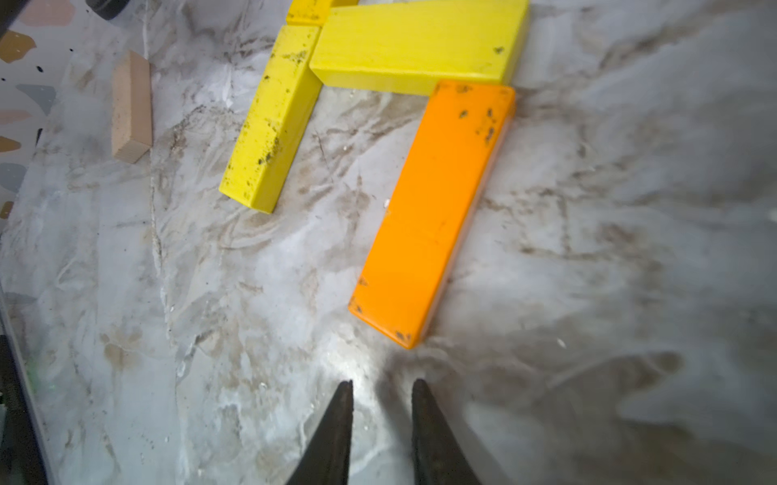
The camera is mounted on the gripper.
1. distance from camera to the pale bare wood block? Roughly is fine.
212mm.
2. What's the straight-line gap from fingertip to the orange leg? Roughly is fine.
62mm.
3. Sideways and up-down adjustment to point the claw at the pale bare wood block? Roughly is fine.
198mm left, 80mm up.
